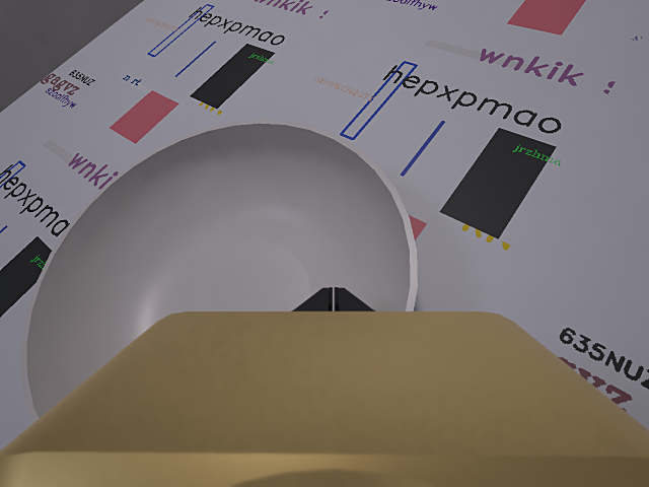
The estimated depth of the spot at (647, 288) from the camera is 0.19m.
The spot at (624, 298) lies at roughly 0.19m from the camera.
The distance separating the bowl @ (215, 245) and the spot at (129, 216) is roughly 0.05m.
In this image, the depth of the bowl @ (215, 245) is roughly 0.25m.
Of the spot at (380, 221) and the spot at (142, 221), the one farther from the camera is the spot at (142, 221).
